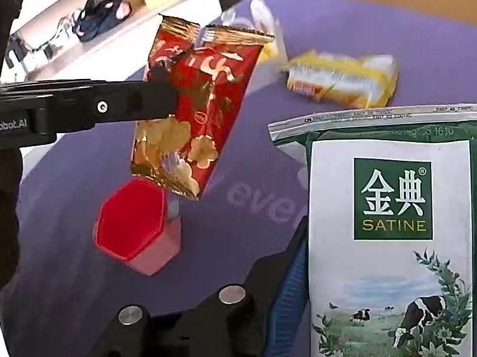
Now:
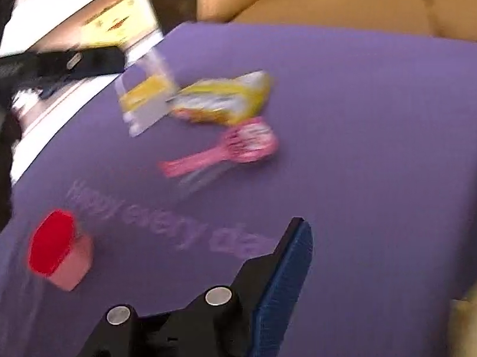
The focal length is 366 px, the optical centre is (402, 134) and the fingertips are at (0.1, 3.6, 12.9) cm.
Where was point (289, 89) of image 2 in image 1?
[412, 78]
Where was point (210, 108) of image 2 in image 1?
[338, 88]
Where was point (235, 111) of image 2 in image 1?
[368, 96]
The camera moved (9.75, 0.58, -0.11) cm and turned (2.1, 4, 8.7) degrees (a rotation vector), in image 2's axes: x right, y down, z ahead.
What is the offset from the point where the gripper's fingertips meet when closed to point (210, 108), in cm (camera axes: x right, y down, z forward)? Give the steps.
Match in image 1: (338, 88)
Lens distortion: too large to triangulate
Depth by eye ≈ 30.5 cm
Right of the camera ≈ -17.7 cm
Down from the camera ≈ -2.3 cm
From the fingertips = (right, down, depth) − fingertips = (-17.7, -2.3, 30.5) − (0.1, 3.6, 12.9) = (-17.8, -5.9, 17.6) cm
Between the fingers? no
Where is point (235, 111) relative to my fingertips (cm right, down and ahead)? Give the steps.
Match in image 1: (368, 96)
Lens distortion: too large to triangulate
Depth by eye ≈ 30.3 cm
Right of the camera ≈ -14.9 cm
Down from the camera ≈ -2.0 cm
From the fingertips = (right, down, depth) − fingertips = (-14.9, -2.0, 30.3) − (0.1, 3.6, 12.9) = (-15.0, -5.6, 17.4) cm
Between the fingers? no
